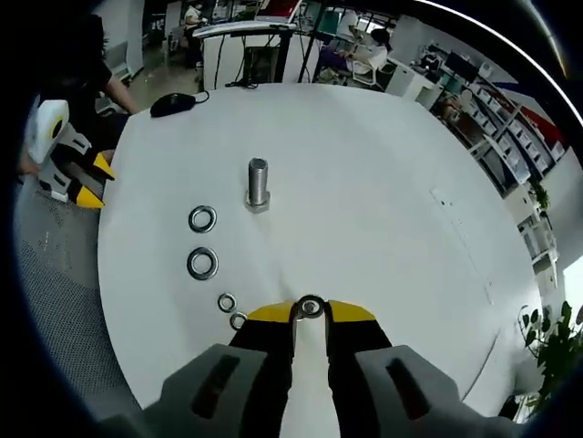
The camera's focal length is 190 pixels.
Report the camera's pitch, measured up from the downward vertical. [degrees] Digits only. 31
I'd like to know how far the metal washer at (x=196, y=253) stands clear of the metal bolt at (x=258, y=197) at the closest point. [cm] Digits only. 6.4
